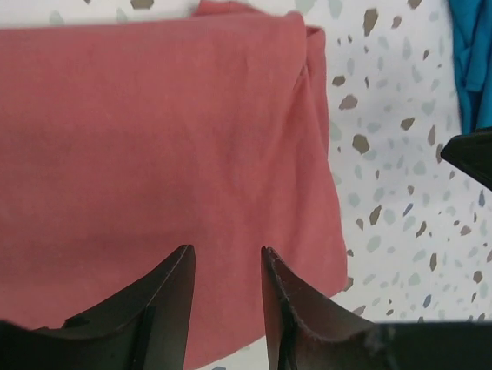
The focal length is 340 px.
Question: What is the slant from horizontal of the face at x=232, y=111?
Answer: Approximately 18°.

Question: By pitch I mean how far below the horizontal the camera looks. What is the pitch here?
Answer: Approximately 62°.

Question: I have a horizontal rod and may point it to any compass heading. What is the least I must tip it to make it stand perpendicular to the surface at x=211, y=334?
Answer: Approximately 81°.

